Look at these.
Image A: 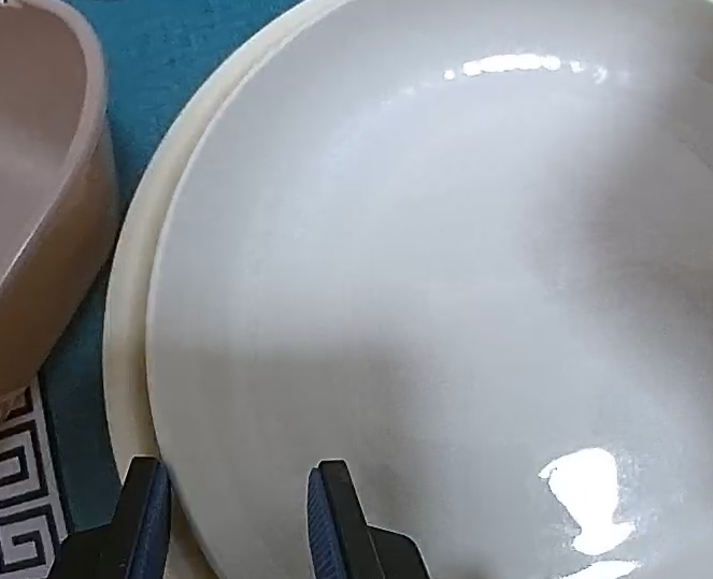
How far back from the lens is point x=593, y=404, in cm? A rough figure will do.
15
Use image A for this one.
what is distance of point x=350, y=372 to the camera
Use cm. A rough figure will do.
15
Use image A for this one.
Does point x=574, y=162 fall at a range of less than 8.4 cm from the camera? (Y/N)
N
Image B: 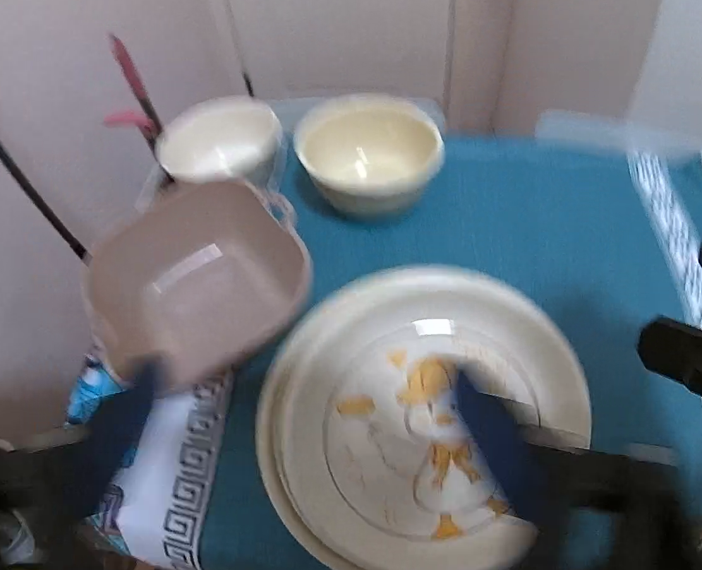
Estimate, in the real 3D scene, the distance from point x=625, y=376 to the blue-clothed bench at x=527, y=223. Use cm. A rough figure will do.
16
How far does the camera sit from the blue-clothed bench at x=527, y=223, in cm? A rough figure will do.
32
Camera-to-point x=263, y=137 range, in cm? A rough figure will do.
36
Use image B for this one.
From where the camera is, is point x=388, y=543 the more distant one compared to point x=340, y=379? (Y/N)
N
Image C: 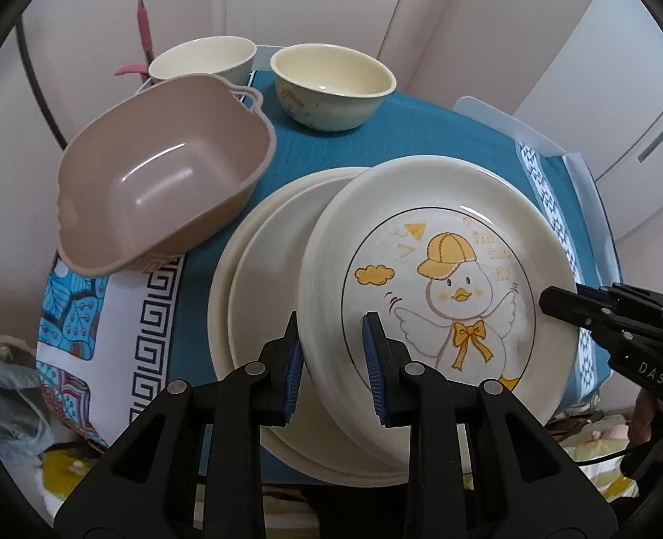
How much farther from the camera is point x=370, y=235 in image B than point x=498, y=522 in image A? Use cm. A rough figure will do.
19
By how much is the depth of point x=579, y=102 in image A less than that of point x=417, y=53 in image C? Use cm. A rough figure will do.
59
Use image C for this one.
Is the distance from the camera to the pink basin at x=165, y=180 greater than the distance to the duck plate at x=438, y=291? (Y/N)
Y
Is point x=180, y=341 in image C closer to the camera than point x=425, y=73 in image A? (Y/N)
Y
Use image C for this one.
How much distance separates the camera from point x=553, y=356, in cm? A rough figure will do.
11
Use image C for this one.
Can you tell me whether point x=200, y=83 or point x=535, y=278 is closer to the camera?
point x=535, y=278
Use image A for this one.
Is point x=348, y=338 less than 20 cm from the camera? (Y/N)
Y
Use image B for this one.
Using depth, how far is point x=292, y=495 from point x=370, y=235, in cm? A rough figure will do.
21
